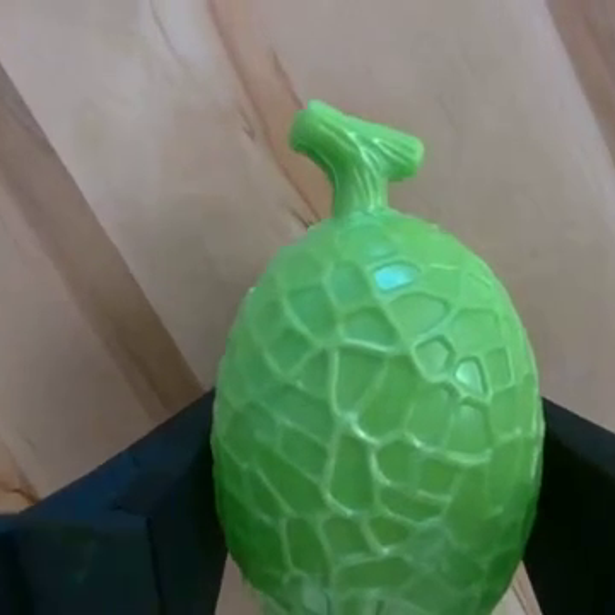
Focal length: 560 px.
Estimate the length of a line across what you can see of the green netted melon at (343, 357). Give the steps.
Actual size ≈ 4.0 cm
Edges: (222, 357), (533, 357)
Size in pixels = 533 - 222 = 311 px
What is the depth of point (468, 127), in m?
0.094
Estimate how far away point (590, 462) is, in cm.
7.0
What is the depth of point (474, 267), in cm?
7.0
